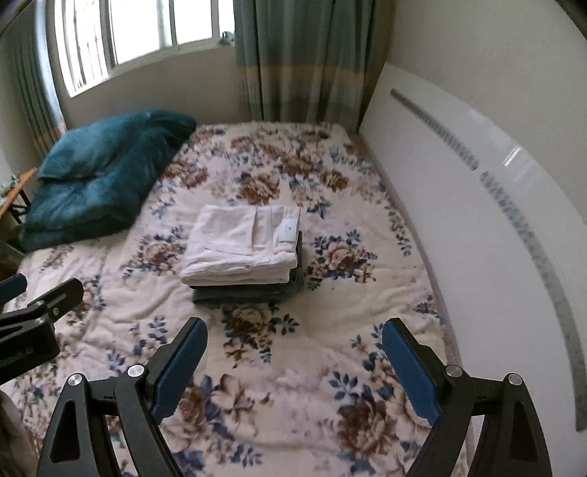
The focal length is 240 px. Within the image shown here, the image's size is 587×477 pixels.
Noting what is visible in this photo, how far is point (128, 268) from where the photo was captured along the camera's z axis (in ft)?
2.044

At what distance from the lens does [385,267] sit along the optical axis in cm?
66.7

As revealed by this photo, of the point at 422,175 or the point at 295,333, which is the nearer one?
the point at 295,333

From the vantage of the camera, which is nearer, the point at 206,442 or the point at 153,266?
the point at 206,442

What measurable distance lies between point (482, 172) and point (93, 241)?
1306 mm

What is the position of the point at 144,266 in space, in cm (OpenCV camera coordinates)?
(-45.4, 8.0, 63.5)

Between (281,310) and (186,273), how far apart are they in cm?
24.5

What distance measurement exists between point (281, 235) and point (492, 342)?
597mm

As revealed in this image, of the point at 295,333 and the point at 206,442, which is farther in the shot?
the point at 295,333

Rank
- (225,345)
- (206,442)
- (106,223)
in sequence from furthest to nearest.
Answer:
(106,223)
(225,345)
(206,442)

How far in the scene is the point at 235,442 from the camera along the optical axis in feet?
1.164

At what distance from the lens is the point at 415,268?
668mm

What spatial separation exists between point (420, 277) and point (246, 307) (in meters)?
0.506

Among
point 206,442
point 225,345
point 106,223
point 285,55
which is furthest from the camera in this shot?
point 285,55

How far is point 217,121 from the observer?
1.458 metres

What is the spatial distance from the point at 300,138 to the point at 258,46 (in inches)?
24.35

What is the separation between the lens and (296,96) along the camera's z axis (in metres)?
1.290

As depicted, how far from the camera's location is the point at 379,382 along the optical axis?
450mm

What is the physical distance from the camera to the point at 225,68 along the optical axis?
1188 mm

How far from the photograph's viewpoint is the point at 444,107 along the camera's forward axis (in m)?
0.640

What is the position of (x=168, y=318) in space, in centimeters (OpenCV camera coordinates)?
(-32.2, 20.1, 53.7)

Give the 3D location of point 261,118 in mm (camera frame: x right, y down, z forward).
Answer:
(-198, -749, 1368)

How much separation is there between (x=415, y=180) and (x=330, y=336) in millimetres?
652
